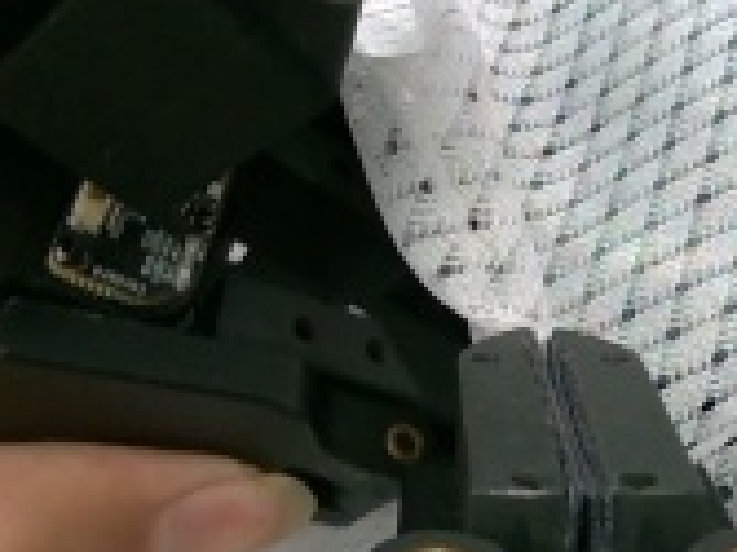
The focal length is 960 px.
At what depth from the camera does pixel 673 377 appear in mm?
143

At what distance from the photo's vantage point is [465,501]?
0.095 metres

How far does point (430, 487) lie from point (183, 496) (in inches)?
1.39

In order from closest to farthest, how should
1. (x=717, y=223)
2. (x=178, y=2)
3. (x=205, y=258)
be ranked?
(x=178, y=2), (x=205, y=258), (x=717, y=223)

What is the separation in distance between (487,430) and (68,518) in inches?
1.70

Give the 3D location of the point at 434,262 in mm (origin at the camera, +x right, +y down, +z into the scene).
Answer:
(11, -2, 149)

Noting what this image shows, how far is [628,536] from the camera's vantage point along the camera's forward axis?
3.50 inches

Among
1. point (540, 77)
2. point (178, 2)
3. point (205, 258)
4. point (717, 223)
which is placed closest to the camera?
point (178, 2)

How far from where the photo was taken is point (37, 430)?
8.7 cm

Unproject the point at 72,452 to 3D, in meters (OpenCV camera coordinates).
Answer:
(-0.026, 0.016, 0.088)

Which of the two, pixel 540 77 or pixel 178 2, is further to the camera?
pixel 540 77

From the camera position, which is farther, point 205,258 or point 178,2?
point 205,258

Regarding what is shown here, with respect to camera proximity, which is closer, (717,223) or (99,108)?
(99,108)

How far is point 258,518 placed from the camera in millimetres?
93

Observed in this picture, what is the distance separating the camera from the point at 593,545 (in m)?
0.092

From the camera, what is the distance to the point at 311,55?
0.072 metres

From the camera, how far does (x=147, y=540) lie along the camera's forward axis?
8.9 cm

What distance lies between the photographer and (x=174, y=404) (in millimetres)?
87

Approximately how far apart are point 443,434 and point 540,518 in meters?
0.038

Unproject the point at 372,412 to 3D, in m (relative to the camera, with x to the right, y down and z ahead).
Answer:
(0.001, 0.015, 0.105)

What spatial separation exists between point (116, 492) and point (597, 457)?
0.047 meters

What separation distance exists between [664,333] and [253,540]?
77 mm
